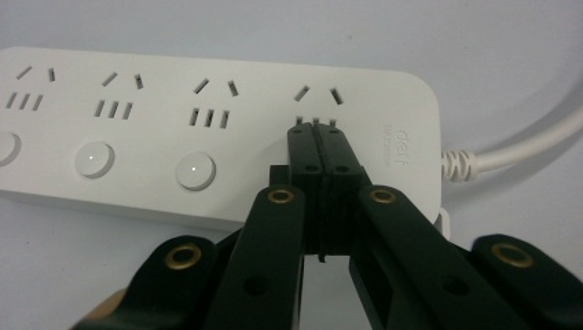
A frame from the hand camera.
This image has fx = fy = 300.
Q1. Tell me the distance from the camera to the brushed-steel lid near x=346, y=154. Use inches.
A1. not in view

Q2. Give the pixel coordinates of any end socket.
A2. x=316, y=96

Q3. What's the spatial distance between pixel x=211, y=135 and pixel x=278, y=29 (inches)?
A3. 3.5 inches

